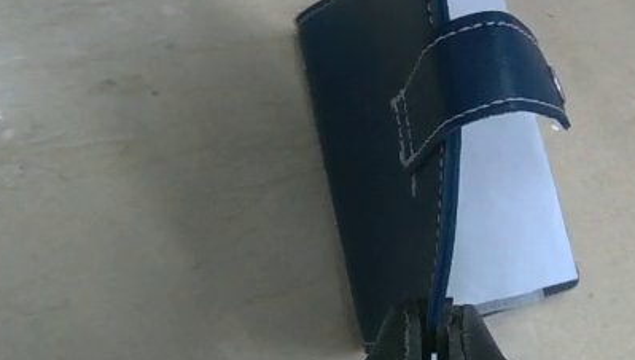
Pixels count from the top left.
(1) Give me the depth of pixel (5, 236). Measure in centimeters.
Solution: 19.1 cm from the camera.
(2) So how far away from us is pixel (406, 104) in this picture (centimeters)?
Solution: Roughly 15.2 cm from the viewpoint.
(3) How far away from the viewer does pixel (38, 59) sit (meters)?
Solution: 0.203 m.
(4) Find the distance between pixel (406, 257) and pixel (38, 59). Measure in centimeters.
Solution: ~11.7 cm
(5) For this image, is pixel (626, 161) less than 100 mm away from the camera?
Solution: No.
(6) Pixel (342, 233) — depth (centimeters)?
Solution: I'd say 20.4 cm.
